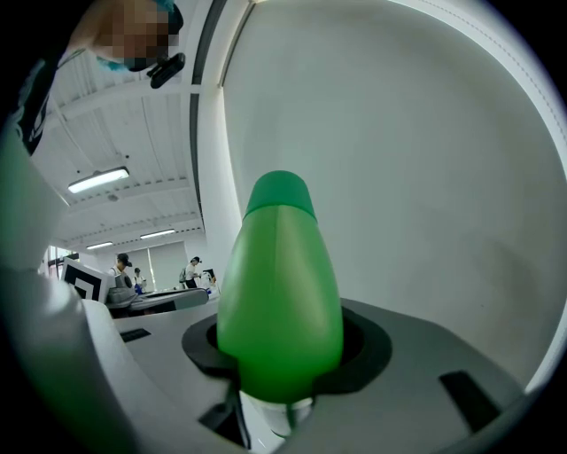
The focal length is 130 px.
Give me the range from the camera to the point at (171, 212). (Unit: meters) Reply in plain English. The z-distance from the camera to the point at (171, 212) is 3.337 m.
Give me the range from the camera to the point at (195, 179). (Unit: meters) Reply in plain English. The z-distance from the camera to the point at (195, 179) is 2.311 m.
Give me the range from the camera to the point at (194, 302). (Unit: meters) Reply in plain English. The z-distance from the camera to the point at (194, 302) is 0.141 m.
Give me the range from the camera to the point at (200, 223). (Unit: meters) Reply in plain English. The z-distance from the camera to the point at (200, 223) is 4.464 m.
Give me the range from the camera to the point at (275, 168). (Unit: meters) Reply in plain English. The z-distance from the camera to the point at (275, 168) is 0.309 m.
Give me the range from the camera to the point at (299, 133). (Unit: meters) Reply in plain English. The z-distance from the camera to the point at (299, 133) is 0.219 m.
